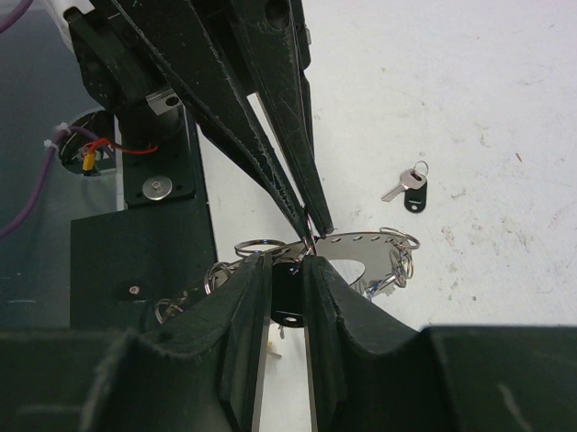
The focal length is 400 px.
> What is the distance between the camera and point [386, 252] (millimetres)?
180
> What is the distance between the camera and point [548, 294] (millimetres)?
367
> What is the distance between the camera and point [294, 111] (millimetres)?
135
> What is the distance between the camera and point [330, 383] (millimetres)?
82
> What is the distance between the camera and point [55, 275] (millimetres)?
369
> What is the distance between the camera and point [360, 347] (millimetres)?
63
